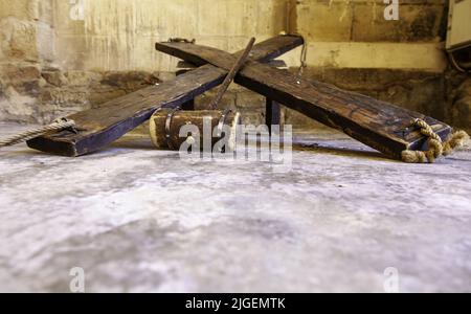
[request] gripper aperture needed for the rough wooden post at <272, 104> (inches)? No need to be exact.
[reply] 3 in
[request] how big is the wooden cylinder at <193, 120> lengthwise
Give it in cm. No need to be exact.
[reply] 30 cm
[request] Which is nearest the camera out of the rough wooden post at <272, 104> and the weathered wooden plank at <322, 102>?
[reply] the weathered wooden plank
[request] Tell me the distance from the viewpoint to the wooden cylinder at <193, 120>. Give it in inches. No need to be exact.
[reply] 73 in
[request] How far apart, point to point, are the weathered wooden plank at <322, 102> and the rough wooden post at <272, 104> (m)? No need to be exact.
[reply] 0.63 m
